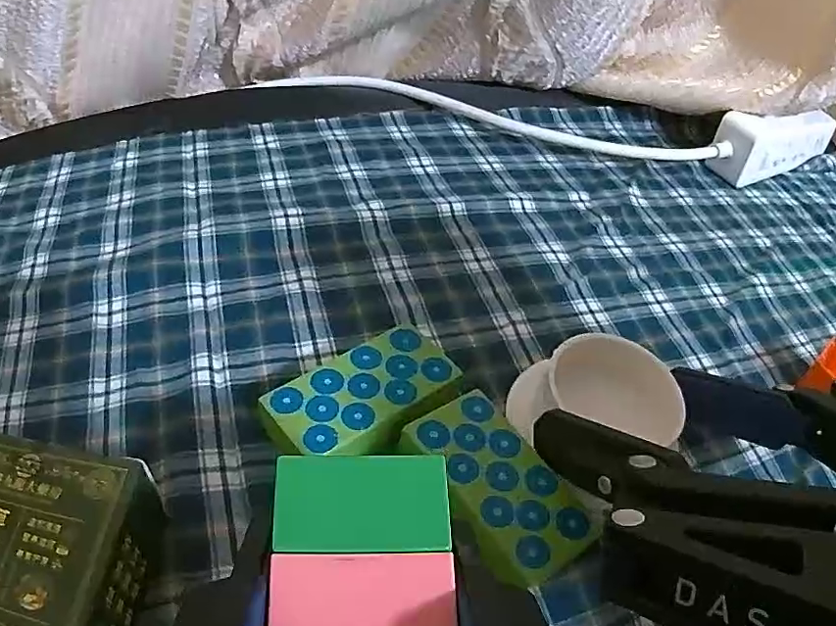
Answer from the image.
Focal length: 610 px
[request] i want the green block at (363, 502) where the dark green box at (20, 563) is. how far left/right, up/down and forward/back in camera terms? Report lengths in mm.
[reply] left: 82, down: 23 and forward: 18
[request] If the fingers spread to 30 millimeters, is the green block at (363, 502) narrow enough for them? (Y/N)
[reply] Y
